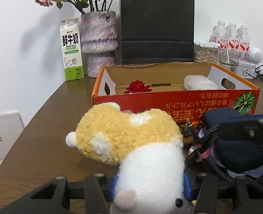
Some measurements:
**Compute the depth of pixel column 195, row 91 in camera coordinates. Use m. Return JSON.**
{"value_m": 0.286}

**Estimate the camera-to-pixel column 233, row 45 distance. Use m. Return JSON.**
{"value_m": 0.644}

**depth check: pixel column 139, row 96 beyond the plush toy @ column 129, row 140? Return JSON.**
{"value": true}

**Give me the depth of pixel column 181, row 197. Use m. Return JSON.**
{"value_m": 0.095}

